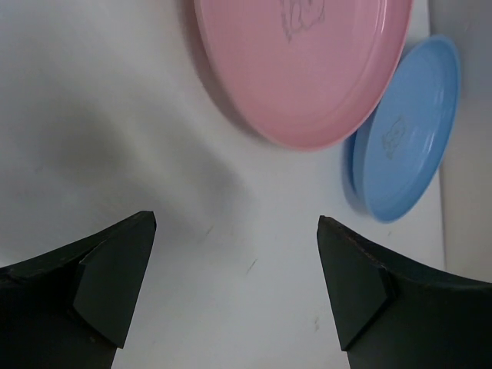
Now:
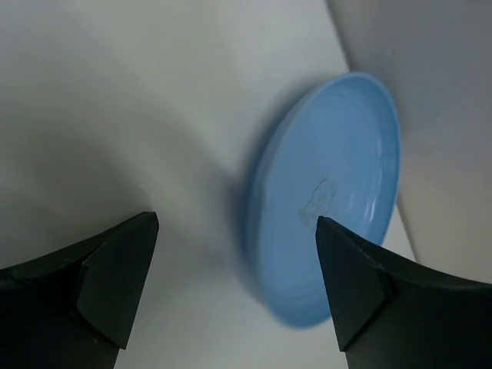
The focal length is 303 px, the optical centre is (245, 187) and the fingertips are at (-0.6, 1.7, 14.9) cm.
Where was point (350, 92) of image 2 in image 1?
[429, 53]
